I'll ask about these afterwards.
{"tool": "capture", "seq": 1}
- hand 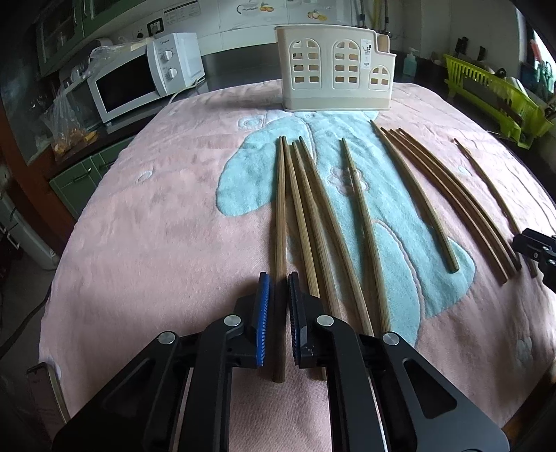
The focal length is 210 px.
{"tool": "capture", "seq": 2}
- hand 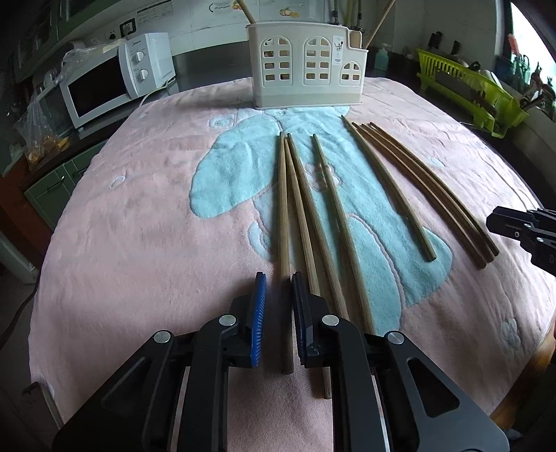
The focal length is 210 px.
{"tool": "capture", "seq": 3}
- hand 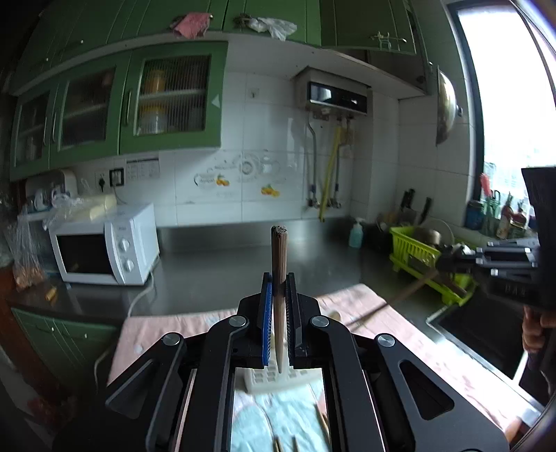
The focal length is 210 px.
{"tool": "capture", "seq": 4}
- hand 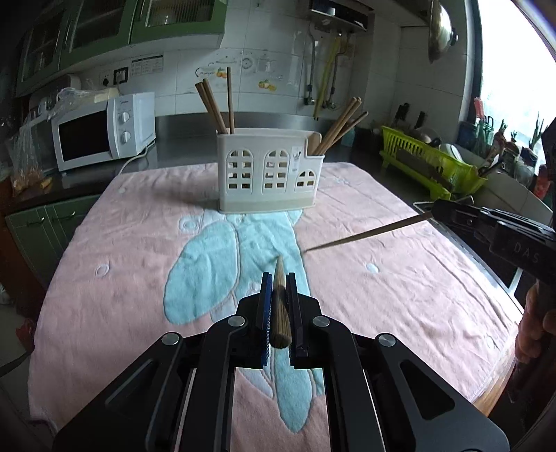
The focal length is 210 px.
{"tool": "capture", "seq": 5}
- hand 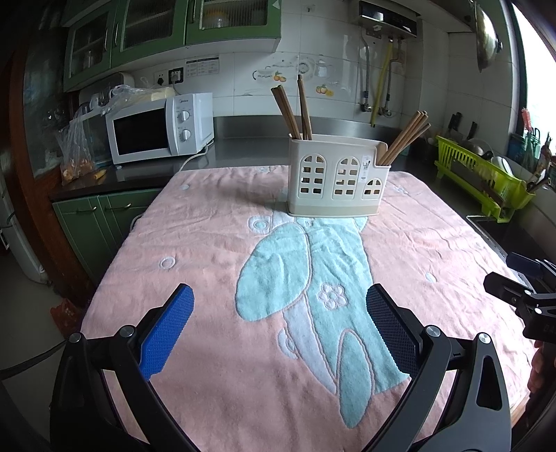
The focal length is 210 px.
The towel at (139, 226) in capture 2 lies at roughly sixteen centimetres from the camera.
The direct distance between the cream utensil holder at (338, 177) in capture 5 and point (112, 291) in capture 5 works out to forty-one centimetres.
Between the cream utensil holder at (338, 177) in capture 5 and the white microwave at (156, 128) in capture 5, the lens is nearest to the cream utensil holder.
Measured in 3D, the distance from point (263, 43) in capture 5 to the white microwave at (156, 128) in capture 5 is fifty-six centimetres.
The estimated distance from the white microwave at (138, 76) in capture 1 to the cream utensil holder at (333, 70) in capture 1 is seventy-three centimetres.
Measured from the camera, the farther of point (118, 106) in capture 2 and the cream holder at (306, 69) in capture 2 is point (118, 106) in capture 2.
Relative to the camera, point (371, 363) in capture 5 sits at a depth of eighteen centimetres.
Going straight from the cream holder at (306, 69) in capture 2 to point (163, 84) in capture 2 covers sixty-six centimetres.
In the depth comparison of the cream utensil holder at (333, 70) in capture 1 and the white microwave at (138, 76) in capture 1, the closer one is the cream utensil holder.
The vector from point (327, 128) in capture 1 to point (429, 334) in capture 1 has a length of twenty-five centimetres.
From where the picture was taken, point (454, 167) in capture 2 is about twenty-one centimetres away.
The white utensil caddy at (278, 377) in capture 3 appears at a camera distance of thirty-one centimetres.
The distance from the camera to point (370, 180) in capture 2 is nineteen centimetres.
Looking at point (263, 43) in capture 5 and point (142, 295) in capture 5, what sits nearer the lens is point (142, 295) in capture 5.
